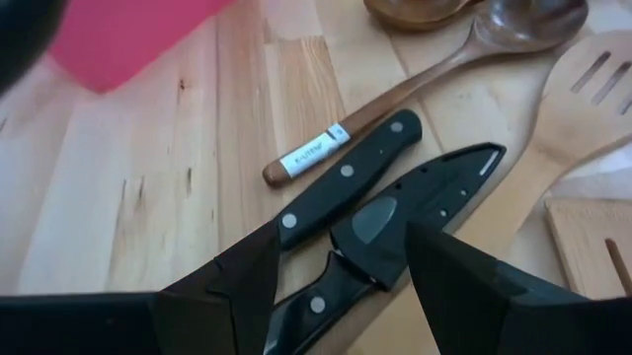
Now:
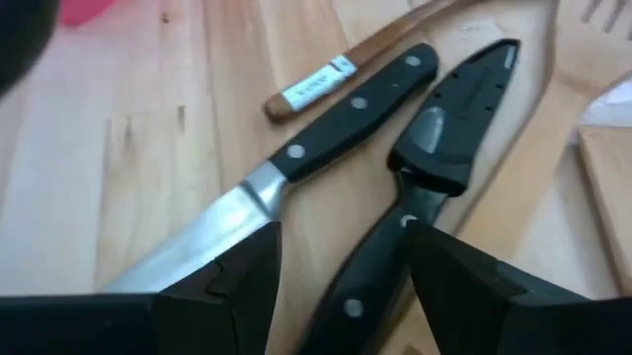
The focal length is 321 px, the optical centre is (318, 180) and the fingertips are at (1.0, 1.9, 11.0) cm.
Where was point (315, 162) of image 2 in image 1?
[304, 231]
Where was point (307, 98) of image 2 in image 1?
[303, 164]
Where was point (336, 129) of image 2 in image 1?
[324, 198]
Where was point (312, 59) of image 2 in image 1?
[311, 125]
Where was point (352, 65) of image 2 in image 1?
[346, 133]
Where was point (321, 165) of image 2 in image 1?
[311, 232]
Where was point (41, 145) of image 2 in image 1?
[65, 200]
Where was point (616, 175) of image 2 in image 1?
[585, 250]
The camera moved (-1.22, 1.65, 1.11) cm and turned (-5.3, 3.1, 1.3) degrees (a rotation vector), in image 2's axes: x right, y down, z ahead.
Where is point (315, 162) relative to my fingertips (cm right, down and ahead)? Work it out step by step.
Match in image 1: (304, 231)
Lens distortion: small
With the camera's turn undone = (304, 231) rotated by (5.3, -3.1, -1.3) degrees = (288, 202)
Shift in y = 202 − 162 = 40 px
Pixels from centre = 202 − 180 = 22 px
Depth = (focal length × move down − pixels from centre × move ahead) / shift = (321 × 1.65 − 22 × 1.11) / 40 = (529.65 − 24.42) / 40 = 505.23 / 40 = 12.6 cm
Right of the camera = (x − centre x) × depth / focal length = (315 − 318) × 12.6 / 321 = -0.1 cm
Down from the camera = (y − centre y) × depth / focal length = (162 − 180) × 12.6 / 321 = -0.7 cm
From the fingertips = (right, down, depth) − fingertips = (-0.1, -0.7, 12.6) − (1.0, 1.9, 11.0) = (-1.1, -2.6, 1.6) cm
Between the fingers? no
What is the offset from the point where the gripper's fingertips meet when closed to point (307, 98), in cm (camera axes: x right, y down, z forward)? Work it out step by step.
Match in image 1: (303, 164)
Lens distortion: small
With the camera's turn undone = (303, 164) rotated by (5.3, -3.1, -1.3) degrees = (285, 134)
Shift in y = 134 − 98 = 36 px
Pixels from centre = 134 − 180 = -46 px
Depth = (focal length × move down − pixels from centre × move ahead) / shift = (321 × 1.65 − (-46) × 1.11) / 36 = (529.65 − (-51.06)) / 36 = 580.71 / 36 = 16.1 cm
Right of the camera = (x − centre x) × depth / focal length = (307 − 318) × 16.1 / 321 = -0.6 cm
Down from the camera = (y − centre y) × depth / focal length = (98 − 180) × 16.1 / 321 = -4.1 cm
From the fingertips = (right, down, depth) − fingertips = (-0.6, -4.1, 16.1) − (1.0, 1.9, 11.0) = (-1.6, -6.0, 5.1) cm
Between the fingers? no
